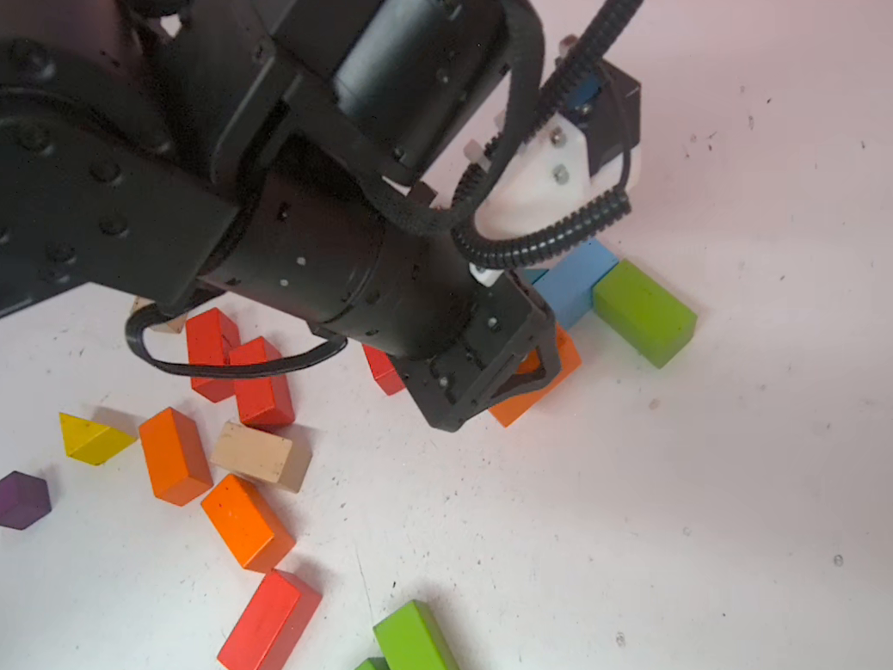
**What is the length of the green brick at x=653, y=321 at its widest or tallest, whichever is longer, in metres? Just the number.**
0.067

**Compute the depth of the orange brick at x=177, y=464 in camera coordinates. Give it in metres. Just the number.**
0.411

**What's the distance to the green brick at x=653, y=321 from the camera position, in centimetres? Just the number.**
36.9

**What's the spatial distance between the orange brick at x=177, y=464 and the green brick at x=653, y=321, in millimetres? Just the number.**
338

